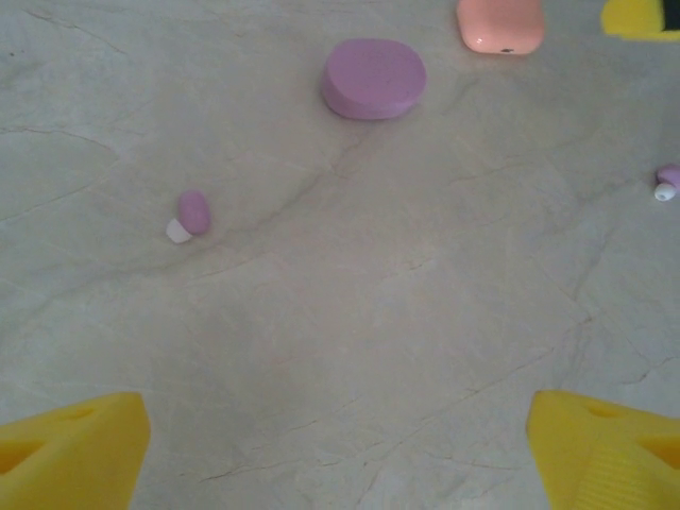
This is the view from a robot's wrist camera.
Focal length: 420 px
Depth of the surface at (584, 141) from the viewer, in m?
0.294 meters.
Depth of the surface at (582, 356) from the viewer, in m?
0.264 meters.
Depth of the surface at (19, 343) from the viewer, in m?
0.189 meters.
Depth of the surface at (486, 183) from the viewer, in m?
0.267 meters.
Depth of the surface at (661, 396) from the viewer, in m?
0.274 meters.
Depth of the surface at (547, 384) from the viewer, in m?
0.254 meters.
